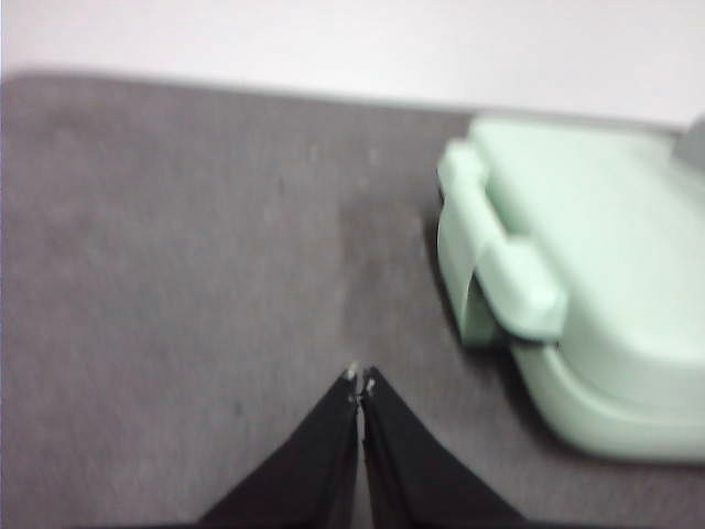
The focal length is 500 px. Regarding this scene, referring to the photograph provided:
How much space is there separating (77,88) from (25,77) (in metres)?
0.078

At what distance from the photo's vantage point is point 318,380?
0.871 feet

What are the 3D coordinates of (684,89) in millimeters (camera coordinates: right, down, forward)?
(465, -252, 720)

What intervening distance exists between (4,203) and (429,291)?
31.6 cm

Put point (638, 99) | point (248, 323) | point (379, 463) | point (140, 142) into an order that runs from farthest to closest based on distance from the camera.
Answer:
1. point (638, 99)
2. point (140, 142)
3. point (248, 323)
4. point (379, 463)

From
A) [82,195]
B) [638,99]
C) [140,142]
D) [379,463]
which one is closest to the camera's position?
[379,463]

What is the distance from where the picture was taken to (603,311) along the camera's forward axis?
20.7cm

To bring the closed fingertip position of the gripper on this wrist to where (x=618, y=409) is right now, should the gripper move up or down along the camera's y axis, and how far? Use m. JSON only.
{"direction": "down", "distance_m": 0.032}

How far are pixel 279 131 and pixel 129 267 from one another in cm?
27.0

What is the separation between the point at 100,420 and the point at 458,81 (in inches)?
24.19

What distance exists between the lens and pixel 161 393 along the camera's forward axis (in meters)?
0.248

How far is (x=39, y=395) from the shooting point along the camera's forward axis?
240 millimetres

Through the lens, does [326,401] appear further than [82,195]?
No

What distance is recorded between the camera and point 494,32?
656 mm

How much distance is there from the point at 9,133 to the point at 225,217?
0.251 meters

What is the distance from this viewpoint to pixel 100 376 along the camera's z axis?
9.95 inches

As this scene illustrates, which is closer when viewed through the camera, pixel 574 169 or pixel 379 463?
pixel 379 463

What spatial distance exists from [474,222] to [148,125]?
387 mm

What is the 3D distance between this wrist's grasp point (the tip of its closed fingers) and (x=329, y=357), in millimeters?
159

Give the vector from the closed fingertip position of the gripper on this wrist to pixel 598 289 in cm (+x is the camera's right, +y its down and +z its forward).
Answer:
(10.1, -1.9, 9.1)

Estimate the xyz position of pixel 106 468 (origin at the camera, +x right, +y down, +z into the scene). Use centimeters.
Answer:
(-10.8, 8.7, 21.4)

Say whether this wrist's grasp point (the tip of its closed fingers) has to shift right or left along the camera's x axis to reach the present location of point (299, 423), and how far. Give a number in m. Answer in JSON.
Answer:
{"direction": "left", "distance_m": 0.031}

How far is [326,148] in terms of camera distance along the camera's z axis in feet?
1.716

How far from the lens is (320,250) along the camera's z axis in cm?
36.6

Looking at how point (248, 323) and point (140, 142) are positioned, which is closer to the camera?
point (248, 323)

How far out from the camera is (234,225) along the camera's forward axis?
1.245 ft

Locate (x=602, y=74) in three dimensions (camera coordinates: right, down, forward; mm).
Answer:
(335, -265, 700)
